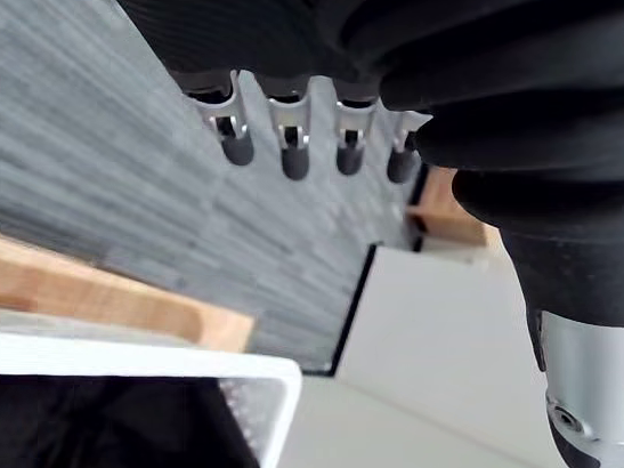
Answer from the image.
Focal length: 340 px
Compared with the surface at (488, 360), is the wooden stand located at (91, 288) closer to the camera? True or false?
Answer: True.
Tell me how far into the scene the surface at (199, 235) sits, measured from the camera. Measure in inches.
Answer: The surface at (199, 235) sits about 38.9 in away.
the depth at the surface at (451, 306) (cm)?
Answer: About 144.1 cm.
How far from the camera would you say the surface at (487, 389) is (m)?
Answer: The surface at (487, 389) sits about 1.216 m away.
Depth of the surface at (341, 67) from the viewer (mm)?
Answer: Roughly 80 mm.
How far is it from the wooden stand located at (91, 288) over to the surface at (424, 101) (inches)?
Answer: roughly 12.4 in
